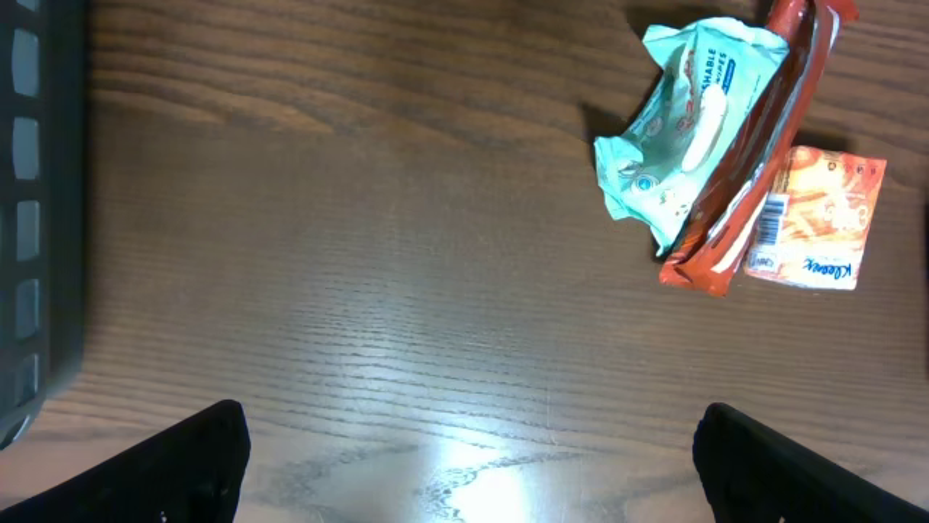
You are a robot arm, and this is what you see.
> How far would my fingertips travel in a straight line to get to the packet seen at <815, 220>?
Approx. 25.0 cm
